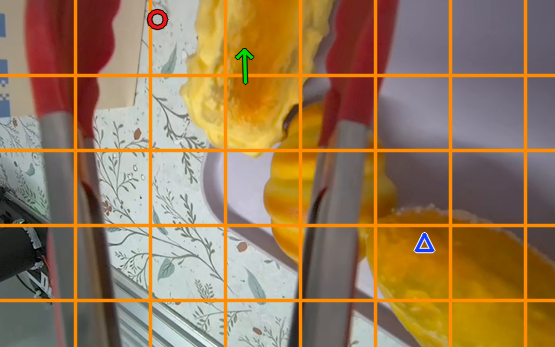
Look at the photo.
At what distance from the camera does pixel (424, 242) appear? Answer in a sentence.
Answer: Along the camera's viewing axis, pixel (424, 242) is 14.7 cm out.
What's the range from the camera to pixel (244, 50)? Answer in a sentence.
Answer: From the lens, pixel (244, 50) is about 17.0 cm away.
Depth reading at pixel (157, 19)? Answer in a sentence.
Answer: The camera sees pixel (157, 19) at a depth of 24.1 cm.
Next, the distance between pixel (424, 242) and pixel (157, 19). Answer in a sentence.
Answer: distance from pixel (424, 242) to pixel (157, 19) is roughly 22.2 cm
